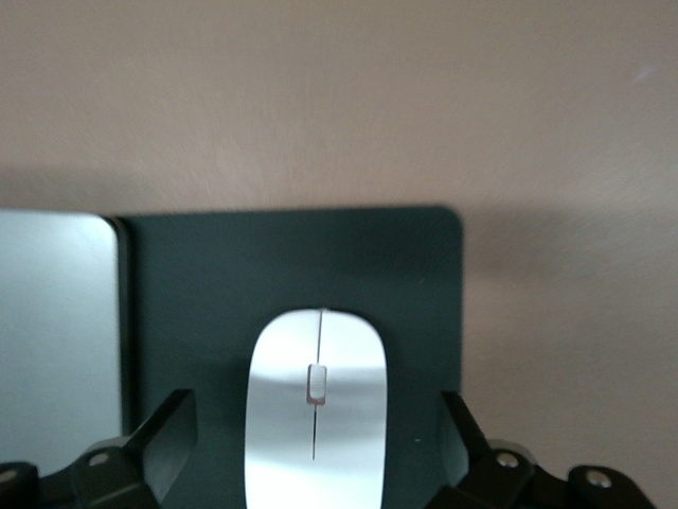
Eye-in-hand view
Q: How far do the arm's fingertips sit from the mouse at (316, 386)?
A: 15 millimeters, roughly.
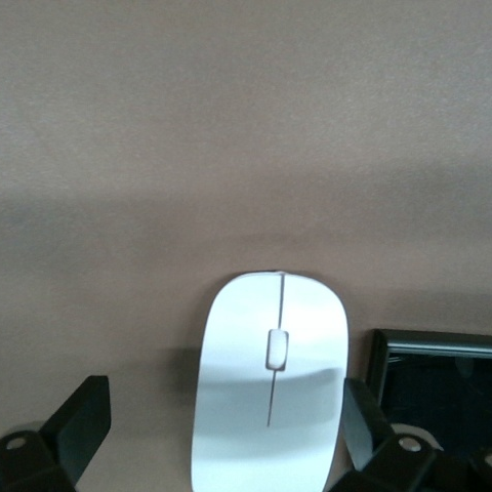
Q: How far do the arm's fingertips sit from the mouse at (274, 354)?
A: 34 millimeters, roughly.
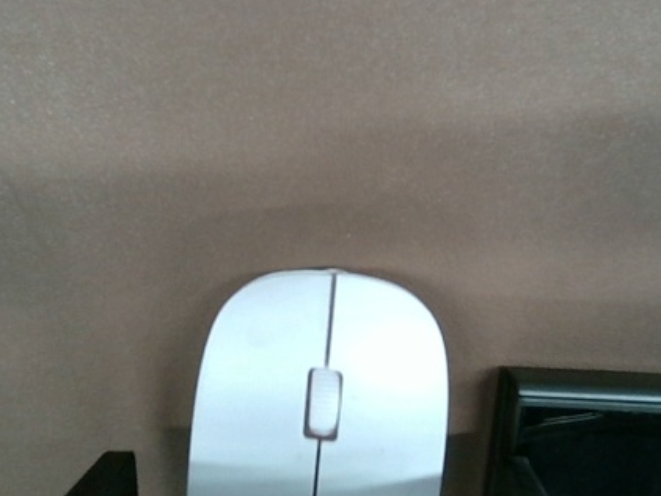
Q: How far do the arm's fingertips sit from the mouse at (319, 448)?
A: 39 millimeters, roughly.
